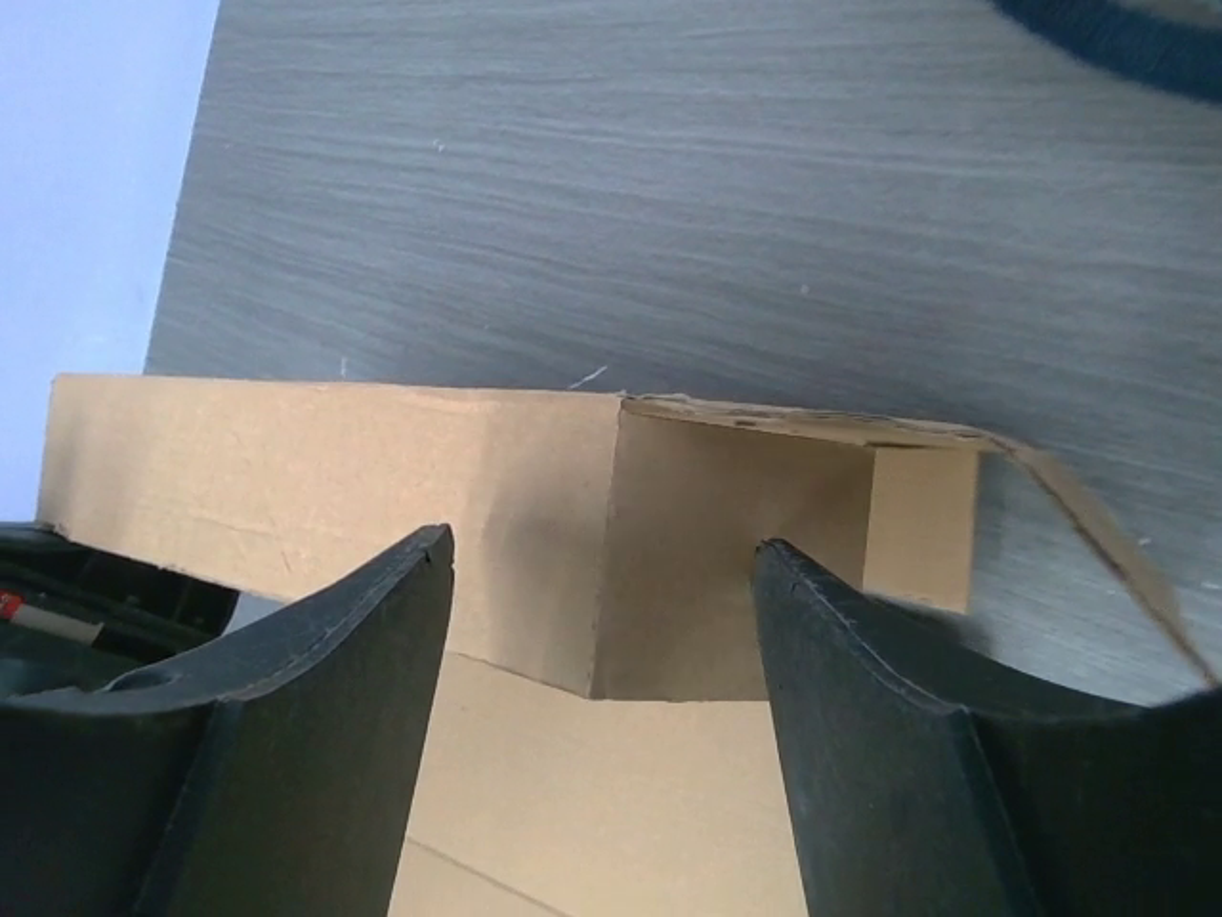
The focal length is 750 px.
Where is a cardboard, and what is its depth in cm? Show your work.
Pixel: (608, 516)
Edge pixels: (621, 698), (634, 400)
Span in pixels = √((634 − 621)² + (698 − 400)²) = 298 px
Real span ≈ 5.7 cm
Depth = focal length × real span / span in pixels = 750 × 5.7 / 298 = 14.3 cm
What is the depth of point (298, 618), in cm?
9.6
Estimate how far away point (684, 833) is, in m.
0.330
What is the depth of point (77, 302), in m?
0.603
